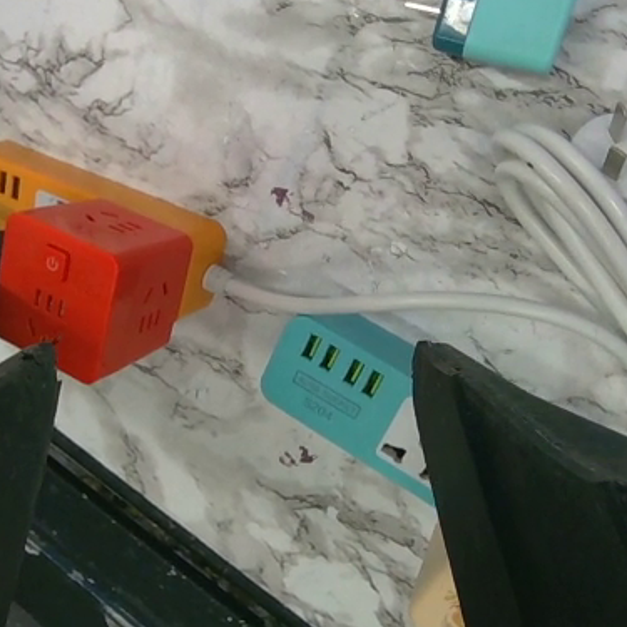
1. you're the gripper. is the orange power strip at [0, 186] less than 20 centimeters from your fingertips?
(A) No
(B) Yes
A
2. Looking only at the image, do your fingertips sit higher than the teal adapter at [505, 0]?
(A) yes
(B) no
B
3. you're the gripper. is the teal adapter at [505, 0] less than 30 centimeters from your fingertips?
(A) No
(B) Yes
B
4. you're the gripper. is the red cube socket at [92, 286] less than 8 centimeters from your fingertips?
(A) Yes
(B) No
B
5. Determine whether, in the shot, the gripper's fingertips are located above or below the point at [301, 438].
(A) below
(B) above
B
